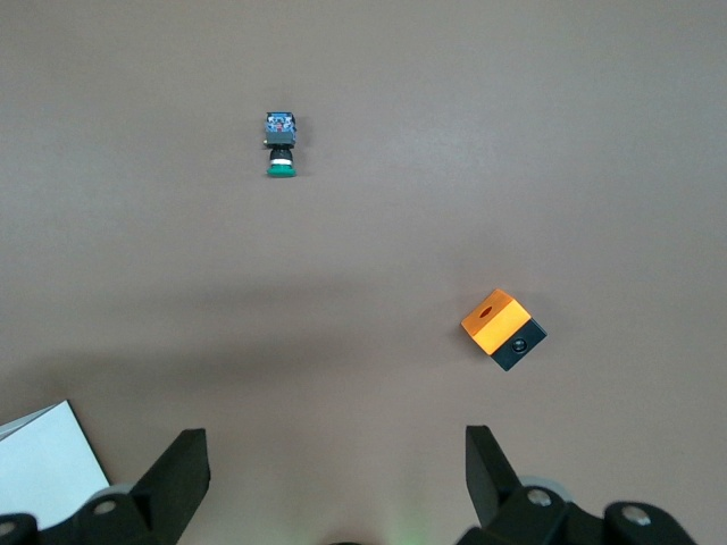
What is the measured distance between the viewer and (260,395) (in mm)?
645

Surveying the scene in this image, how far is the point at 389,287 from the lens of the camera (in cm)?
61.9

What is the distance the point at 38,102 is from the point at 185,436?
62.9 centimetres

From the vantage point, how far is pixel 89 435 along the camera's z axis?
2.146ft

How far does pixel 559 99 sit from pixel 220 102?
1.470 ft

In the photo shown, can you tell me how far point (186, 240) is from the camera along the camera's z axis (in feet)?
2.001

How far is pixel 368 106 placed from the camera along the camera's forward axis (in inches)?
22.84

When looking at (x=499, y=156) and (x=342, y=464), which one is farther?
(x=342, y=464)

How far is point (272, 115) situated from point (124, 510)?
530 millimetres

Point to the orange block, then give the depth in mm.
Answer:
[503,329], 549 mm

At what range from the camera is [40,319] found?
0.627 meters

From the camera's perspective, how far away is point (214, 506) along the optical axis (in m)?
0.675

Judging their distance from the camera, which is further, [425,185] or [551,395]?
[551,395]

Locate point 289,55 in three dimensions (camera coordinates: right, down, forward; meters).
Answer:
(-0.101, -0.286, 0.571)

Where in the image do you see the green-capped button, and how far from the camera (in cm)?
(278, 147), 57.2 cm

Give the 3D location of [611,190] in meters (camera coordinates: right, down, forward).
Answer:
(0.334, -0.114, 0.594)

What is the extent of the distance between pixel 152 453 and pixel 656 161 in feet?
2.730

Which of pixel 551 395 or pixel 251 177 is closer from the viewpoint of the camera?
pixel 251 177

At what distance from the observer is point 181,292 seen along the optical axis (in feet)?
2.038
